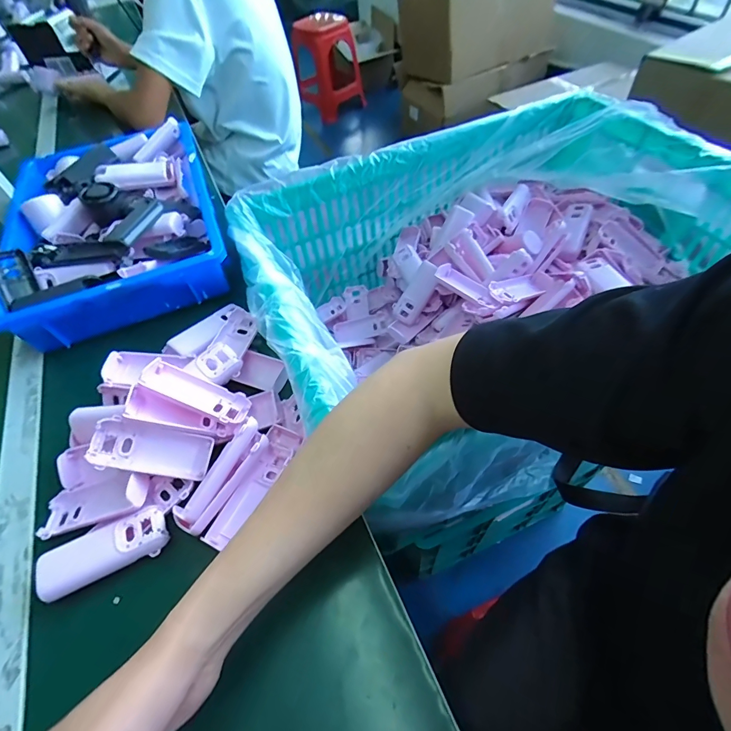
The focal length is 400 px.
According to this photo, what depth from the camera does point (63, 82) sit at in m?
0.965

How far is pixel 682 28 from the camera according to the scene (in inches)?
63.55

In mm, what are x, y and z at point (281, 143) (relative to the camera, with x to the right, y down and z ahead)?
(-228, -605, 1088)

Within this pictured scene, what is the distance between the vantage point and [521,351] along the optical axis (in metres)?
0.247

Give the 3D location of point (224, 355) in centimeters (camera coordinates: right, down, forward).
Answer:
(-15.8, -1.2, 44.8)

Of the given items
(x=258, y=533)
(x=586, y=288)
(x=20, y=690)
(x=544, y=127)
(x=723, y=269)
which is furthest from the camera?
(x=544, y=127)

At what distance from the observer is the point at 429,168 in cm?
70.8

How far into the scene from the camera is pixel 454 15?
215.6 centimetres

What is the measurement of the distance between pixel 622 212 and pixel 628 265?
0.357ft

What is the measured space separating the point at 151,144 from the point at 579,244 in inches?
30.19

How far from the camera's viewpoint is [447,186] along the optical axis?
0.720 meters

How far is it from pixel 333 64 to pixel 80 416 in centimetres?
260.0

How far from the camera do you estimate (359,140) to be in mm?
2359

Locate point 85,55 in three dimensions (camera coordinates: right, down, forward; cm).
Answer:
(-72.0, -79.9, 102.8)

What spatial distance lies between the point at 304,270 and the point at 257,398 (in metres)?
0.352

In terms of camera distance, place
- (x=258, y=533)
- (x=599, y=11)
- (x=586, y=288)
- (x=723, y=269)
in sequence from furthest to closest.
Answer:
(x=599, y=11) > (x=586, y=288) > (x=258, y=533) > (x=723, y=269)

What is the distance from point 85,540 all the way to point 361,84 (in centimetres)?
275.3

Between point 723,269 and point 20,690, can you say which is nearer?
point 723,269

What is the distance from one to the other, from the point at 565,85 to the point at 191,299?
1.930 m

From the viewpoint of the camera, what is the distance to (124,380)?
1.539 ft

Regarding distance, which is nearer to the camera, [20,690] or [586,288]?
[20,690]

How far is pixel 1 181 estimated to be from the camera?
0.614 metres

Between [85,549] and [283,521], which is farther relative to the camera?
[85,549]
